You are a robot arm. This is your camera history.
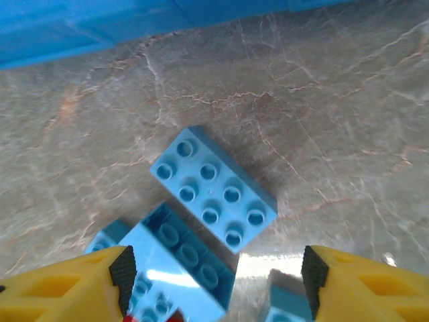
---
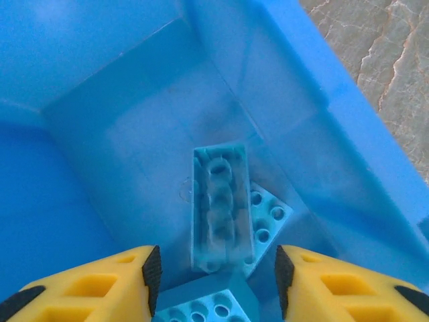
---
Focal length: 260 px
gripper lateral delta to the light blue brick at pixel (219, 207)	Right by 0.001 m.
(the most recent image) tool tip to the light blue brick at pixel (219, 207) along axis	0.056 m.
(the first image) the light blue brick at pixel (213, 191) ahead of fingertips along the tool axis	0.044 m.
